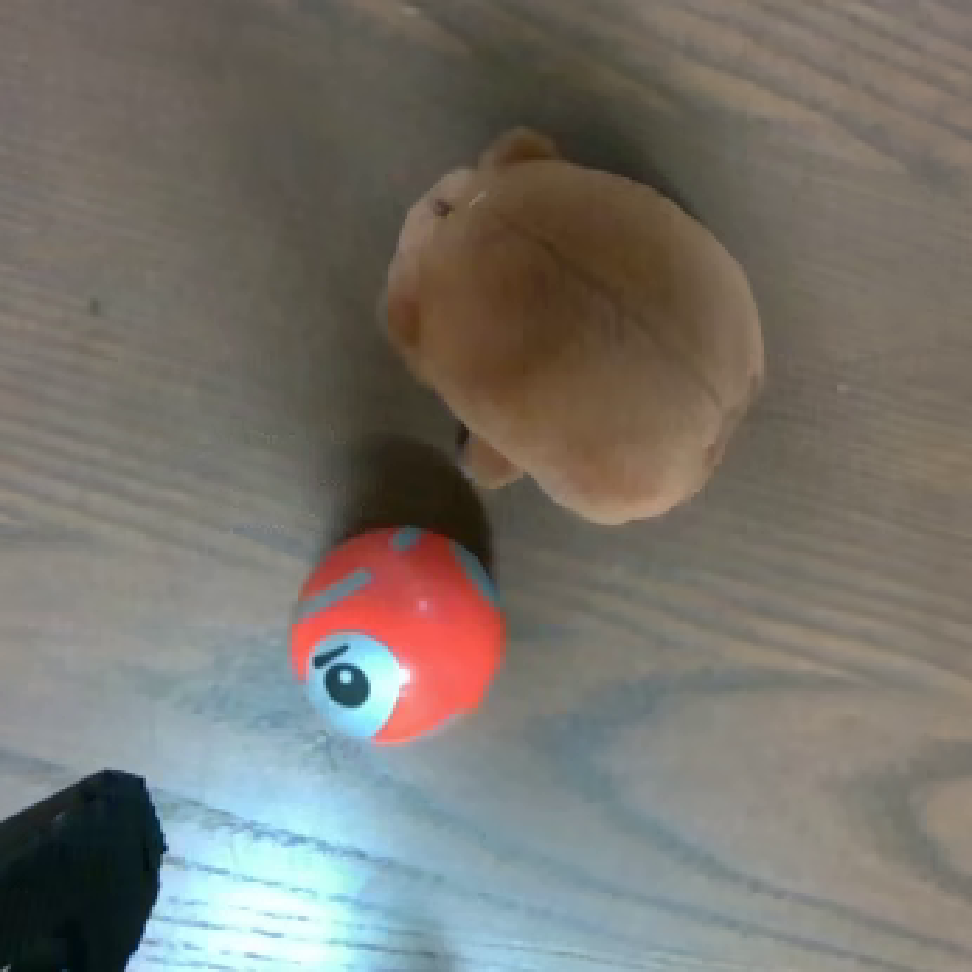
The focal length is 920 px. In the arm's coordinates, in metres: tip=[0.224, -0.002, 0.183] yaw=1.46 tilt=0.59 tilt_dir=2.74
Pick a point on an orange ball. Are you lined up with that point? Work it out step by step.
Orange ball: at (394, 641)
Where the gripper would land: (463, 689)
Error right in the picture ~ -0.018 m
Error up in the picture ~ 0.013 m
Picture right, in the arm's axes = (cos(yaw), sin(yaw)) = (cos(1.46), sin(1.46)) = (0.111, 0.994)
Picture up, in the arm's axes = (-sin(yaw), cos(yaw)) = (-0.994, 0.111)
Move = error right * picture right + error up * picture up = -0.018 * (0.111, 0.994) + 0.013 * (-0.994, 0.111) = (-0.015, -0.016) m
Goal = tip + move = (0.224, -0.002) + (-0.015, -0.016) = (0.209, -0.018) m
Length of the move = sqrt((-0.015)**2 + (-0.016)**2) = 0.022 m
Lined up (within 0.02 m)? 0.022 >= 0.02, so no
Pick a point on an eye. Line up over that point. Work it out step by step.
Eye: at (352, 681)
Where the gripper would land: (463, 689)
Error right in the picture ~ -0.027 m
Error up in the picture ~ 0.003 m
Picture right, in the arm's axes = (cos(yaw), sin(yaw)) = (cos(1.46), sin(1.46)) = (0.111, 0.994)
Picture up, in the arm's axes = (-sin(yaw), cos(yaw)) = (-0.994, 0.111)
Move = error right * picture right + error up * picture up = -0.027 * (0.111, 0.994) + 0.003 * (-0.994, 0.111) = (-0.006, -0.027) m
Goal = tip + move = (0.224, -0.002) + (-0.006, -0.027) = (0.218, -0.029) m
Length of the move = sqrt((-0.006)**2 + (-0.027)**2) = 0.028 m
Lined up already (within 0.02 m)? 0.028 >= 0.02, so no
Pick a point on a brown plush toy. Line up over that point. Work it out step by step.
Brown plush toy: at (571, 301)
Where the gripper would land: (463, 689)
Error right in the picture ~ 0.023 m
Error up in the picture ~ 0.096 m
Picture right, in the arm's axes = (cos(yaw), sin(yaw)) = (cos(1.46), sin(1.46)) = (0.111, 0.994)
Picture up, in the arm's axes = (-sin(yaw), cos(yaw)) = (-0.994, 0.111)
Move = error right * picture right + error up * picture up = 0.023 * (0.111, 0.994) + 0.096 * (-0.994, 0.111) = (-0.093, 0.034) m
Goal = tip + move = (0.224, -0.002) + (-0.093, 0.034) = (0.131, 0.032) m
Length of the move = sqrt((-0.093)**2 + 0.034**2) = 0.099 m
Lined up already (within 0.02 m)? 0.099 >= 0.02, so no
